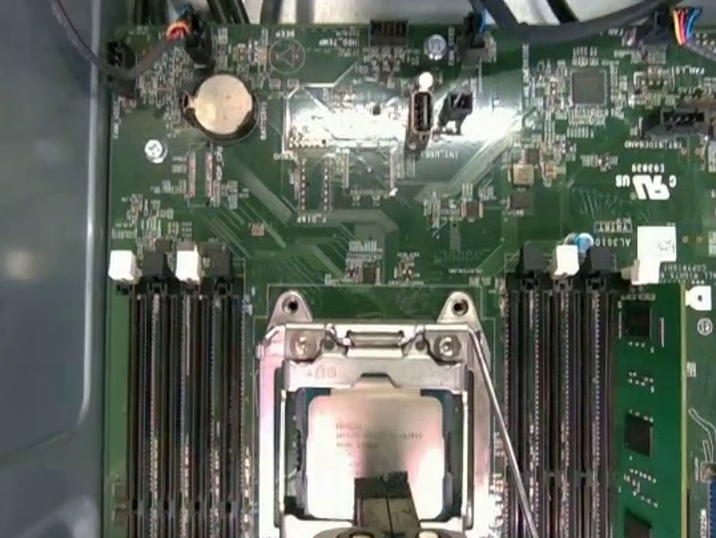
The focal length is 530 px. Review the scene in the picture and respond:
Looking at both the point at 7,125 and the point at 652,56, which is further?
the point at 652,56

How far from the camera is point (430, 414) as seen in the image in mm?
165

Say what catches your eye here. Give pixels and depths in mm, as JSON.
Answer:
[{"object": "green memory stick", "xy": [634, 437], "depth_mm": 157}, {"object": "thin locking lever", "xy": [507, 445], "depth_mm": 170}, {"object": "silvery cpu cover", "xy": [415, 428], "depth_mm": 165}]

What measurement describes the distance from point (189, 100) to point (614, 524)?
0.193 m

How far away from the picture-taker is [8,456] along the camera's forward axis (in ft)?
0.426

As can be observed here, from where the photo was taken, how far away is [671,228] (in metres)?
0.176

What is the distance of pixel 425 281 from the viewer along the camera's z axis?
0.576 feet

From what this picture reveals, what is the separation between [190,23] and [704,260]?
0.183m

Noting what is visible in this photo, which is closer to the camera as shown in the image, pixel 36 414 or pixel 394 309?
pixel 36 414

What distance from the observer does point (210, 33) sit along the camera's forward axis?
179 millimetres

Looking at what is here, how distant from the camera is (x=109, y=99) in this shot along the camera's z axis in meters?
0.180

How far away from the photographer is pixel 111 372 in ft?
0.563

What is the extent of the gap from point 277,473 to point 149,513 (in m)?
0.044

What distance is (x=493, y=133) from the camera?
7.03 inches

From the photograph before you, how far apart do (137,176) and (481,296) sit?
4.80 inches

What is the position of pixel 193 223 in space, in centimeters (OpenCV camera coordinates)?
(-5.5, -1.5, 17.7)

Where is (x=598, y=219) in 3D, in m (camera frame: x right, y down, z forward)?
(0.080, -0.017, 0.177)

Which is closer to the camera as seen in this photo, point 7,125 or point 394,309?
point 7,125
